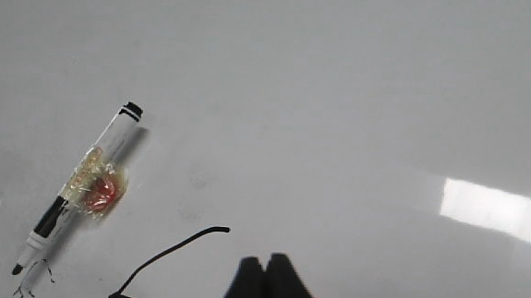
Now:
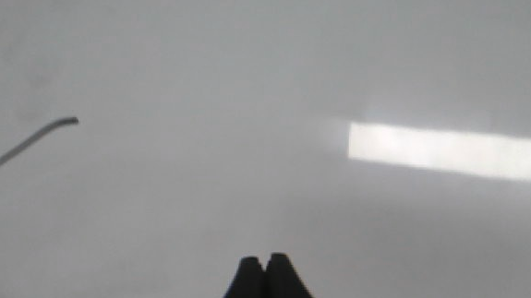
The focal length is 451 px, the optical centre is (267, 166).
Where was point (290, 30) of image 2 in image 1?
[430, 186]
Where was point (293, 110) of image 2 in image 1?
[427, 267]
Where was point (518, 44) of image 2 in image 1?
out of view
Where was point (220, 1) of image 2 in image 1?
[365, 143]
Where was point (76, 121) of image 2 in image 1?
[226, 229]
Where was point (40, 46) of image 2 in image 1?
[202, 154]
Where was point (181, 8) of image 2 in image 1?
[328, 143]
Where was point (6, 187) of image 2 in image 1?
[164, 279]
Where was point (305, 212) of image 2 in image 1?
out of view
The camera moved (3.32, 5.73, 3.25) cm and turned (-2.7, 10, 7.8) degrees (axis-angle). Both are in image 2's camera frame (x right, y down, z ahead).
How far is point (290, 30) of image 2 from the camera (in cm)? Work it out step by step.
Same point in image 1: (430, 186)
Lens distortion: small
Without the rotation = (430, 186) rotated by (2.7, -10, -7.8) degrees = (345, 148)
Disparity in y = 148 - 30 = 118 px
Pixels from centre = 148 - 166 = -18 px
Depth = (focal length · move down - pixels from centre · move ahead) / disparity = (451 · 5.73 - (-18) · 3.25) / 118 = (2584.23 - (-58.5)) / 118 = 2642.73 / 118 = 22.4 cm
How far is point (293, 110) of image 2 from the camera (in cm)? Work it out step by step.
Same point in image 1: (427, 267)
Lens distortion: small
Without the rotation = (427, 267) rotated by (2.7, -10, -7.8) degrees = (352, 225)
Disparity in y = 225 - 110 = 115 px
Pixels from centre = 225 - 166 = 59 px
Depth = (focal length · move down - pixels from centre · move ahead) / disparity = (451 · 5.73 - 59 · 3.25) / 115 = (2584.23 - 191.75) / 115 = 2392.48 / 115 = 20.8 cm
